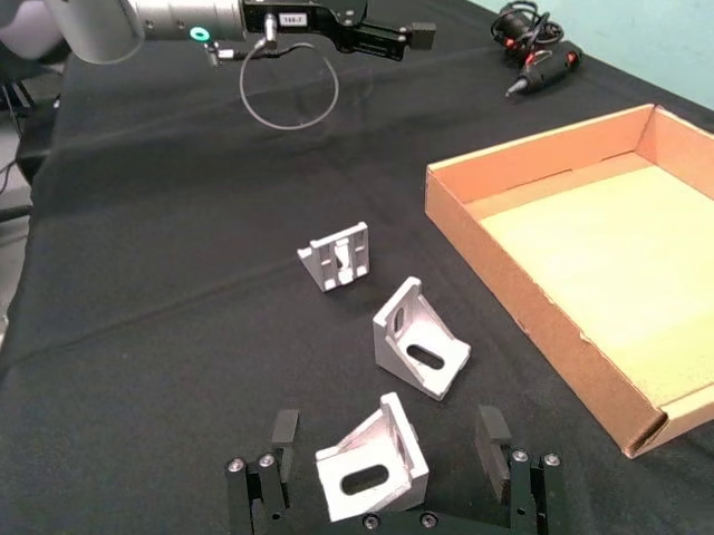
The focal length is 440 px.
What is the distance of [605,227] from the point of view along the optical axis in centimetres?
30.6

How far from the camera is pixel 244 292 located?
0.918 feet

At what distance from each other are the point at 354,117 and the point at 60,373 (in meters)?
0.326

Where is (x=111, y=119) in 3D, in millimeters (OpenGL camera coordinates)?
(-259, 157, -460)

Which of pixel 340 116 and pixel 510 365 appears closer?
pixel 510 365

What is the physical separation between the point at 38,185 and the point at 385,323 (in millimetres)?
354

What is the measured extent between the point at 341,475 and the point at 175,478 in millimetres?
77

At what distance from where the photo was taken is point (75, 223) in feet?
1.113

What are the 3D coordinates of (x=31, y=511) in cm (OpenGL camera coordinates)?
(-14.4, -10.8, -19.4)

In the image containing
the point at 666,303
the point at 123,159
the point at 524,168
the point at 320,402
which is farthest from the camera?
the point at 123,159

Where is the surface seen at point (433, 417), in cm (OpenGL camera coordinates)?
(3.8, -7.3, -21.5)

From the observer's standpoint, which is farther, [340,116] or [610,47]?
[610,47]

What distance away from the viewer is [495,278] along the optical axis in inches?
10.10

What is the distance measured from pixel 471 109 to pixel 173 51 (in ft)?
1.365

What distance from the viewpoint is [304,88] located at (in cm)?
48.2

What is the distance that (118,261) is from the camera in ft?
1.004

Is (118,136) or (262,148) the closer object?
(262,148)

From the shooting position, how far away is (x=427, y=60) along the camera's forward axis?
1.725ft

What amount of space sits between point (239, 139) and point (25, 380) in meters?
0.264

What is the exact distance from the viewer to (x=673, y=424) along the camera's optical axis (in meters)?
0.174

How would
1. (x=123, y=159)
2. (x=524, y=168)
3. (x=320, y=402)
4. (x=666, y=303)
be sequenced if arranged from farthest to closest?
1. (x=123, y=159)
2. (x=524, y=168)
3. (x=666, y=303)
4. (x=320, y=402)

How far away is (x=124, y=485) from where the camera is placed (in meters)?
0.199

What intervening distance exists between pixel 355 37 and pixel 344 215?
0.451ft
